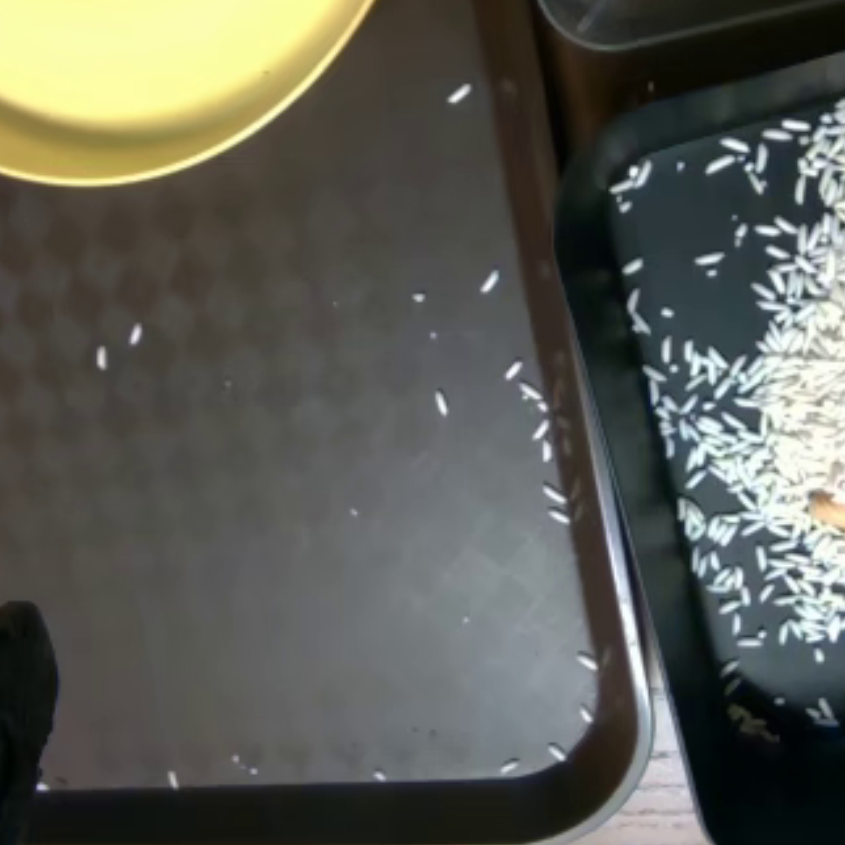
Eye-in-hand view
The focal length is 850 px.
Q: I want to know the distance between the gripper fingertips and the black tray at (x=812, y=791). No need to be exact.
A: 18 cm
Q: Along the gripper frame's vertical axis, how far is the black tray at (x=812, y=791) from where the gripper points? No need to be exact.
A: down 13 cm
